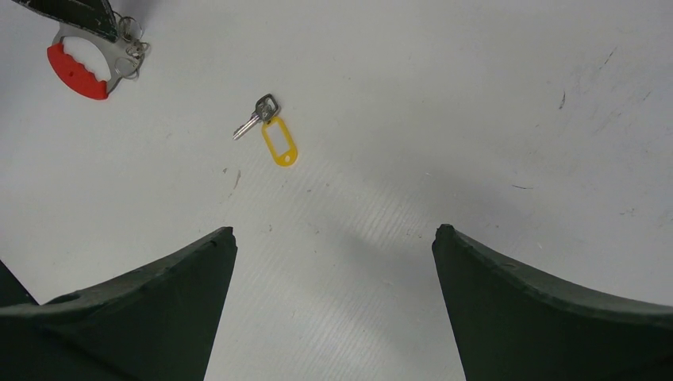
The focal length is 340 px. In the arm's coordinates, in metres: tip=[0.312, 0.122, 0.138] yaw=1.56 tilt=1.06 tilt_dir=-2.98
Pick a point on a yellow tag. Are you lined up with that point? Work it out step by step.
Yellow tag: at (278, 140)
Going straight down, the gripper lands at: (382, 239)
Offset right in the image ≈ -0.089 m
Offset up in the image ≈ 0.087 m
Image right, in the arm's axes = (cos(yaw), sin(yaw)) = (cos(1.56), sin(1.56)) = (0.011, 1.000)
Image up, in the arm's axes = (-sin(yaw), cos(yaw)) = (-1.000, 0.011)
Move = offset right · image right + offset up · image up = -0.089 · (0.011, 1.000) + 0.087 · (-1.000, 0.011) = (-0.088, -0.088) m
Goal = tip + move = (0.312, 0.122) + (-0.088, -0.088) = (0.224, 0.034) m
Length of the move = √((-0.088)² + (-0.088)²) = 0.124 m
Lined up (within 0.02 m)? 0.124 ≥ 0.02, so no
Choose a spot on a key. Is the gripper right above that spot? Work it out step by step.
Key: at (267, 107)
Going straight down, the gripper lands at: (382, 239)
Offset right in the image ≈ -0.100 m
Offset up in the image ≈ 0.118 m
Image right, in the arm's axes = (cos(yaw), sin(yaw)) = (cos(1.56), sin(1.56)) = (0.011, 1.000)
Image up, in the arm's axes = (-sin(yaw), cos(yaw)) = (-1.000, 0.011)
Move = offset right · image right + offset up · image up = -0.100 · (0.011, 1.000) + 0.118 · (-1.000, 0.011) = (-0.119, -0.099) m
Goal = tip + move = (0.312, 0.122) + (-0.119, -0.099) = (0.193, 0.023) m
Length of the move = √((-0.119)² + (-0.099)²) = 0.155 m
Lined up (within 0.02 m)? 0.155 ≥ 0.02, so no
